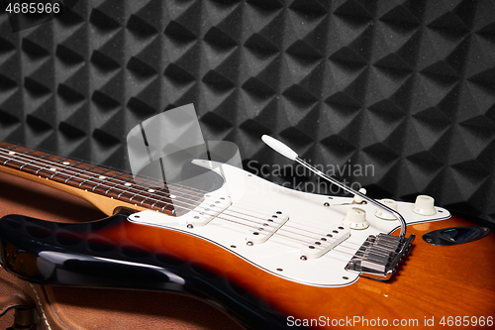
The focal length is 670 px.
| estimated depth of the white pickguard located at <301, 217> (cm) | 55.8 |
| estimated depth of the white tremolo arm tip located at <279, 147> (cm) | 57.9 |
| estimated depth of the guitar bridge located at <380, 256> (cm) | 48.7 |
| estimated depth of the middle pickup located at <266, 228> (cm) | 53.2 |
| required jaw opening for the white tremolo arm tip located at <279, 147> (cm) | 0.9 |
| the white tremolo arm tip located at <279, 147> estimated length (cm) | 3.5 |
